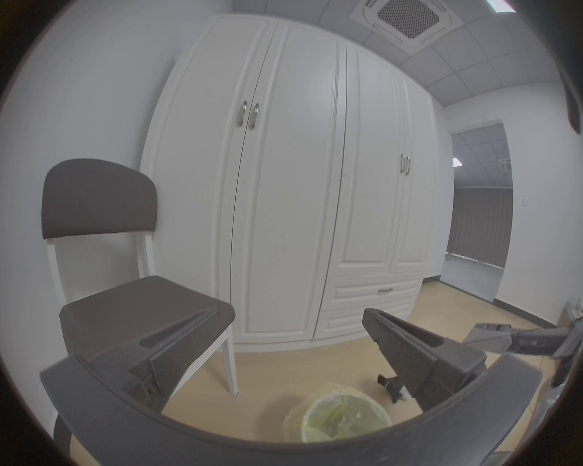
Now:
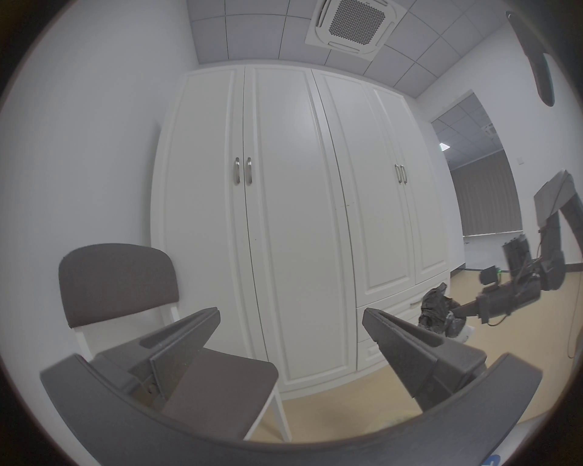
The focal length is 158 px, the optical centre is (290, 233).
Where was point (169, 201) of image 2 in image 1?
[168, 130]
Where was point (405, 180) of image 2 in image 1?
[407, 172]
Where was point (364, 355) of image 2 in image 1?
[324, 325]
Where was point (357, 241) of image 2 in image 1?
[343, 213]
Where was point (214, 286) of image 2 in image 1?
[193, 222]
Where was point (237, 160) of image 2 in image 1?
[244, 104]
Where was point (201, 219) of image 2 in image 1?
[195, 153]
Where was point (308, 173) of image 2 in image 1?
[312, 134]
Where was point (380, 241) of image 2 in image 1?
[366, 220]
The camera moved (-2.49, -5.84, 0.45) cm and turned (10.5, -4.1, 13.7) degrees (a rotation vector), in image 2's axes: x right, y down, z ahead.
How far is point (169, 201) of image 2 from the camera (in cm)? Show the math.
In image 1: (168, 130)
Lens distortion: too large to triangulate
Estimated depth ≈ 51.1 cm
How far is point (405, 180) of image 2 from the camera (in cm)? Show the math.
In image 1: (407, 172)
Lens distortion: too large to triangulate
Estimated depth ≈ 72.1 cm
